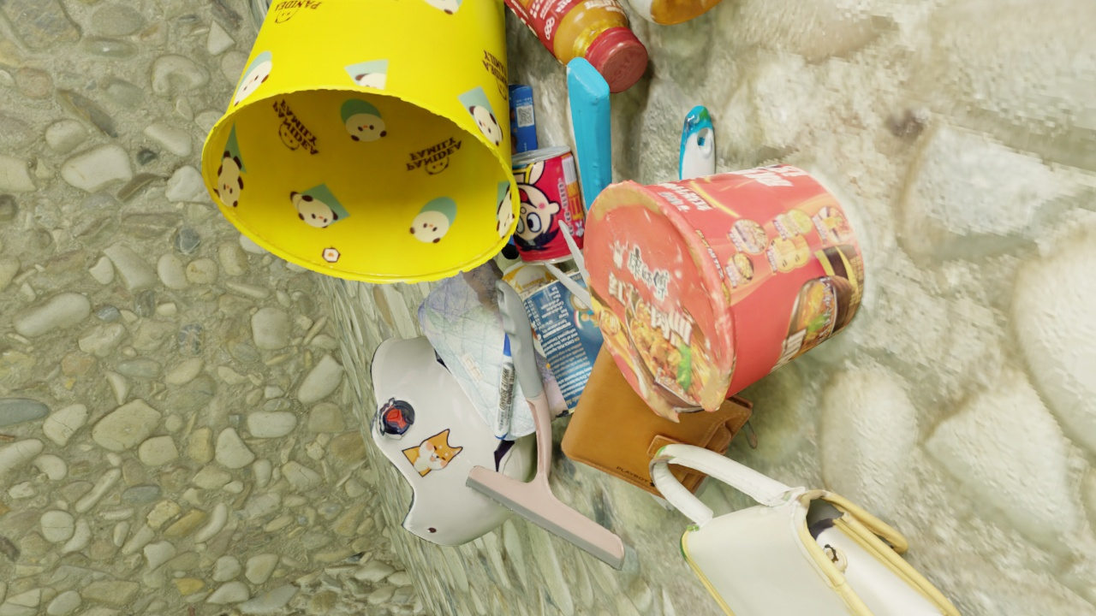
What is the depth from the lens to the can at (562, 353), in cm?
69.2
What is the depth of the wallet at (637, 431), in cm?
55.5
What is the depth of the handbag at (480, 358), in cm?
85.6
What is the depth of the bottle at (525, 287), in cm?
78.2
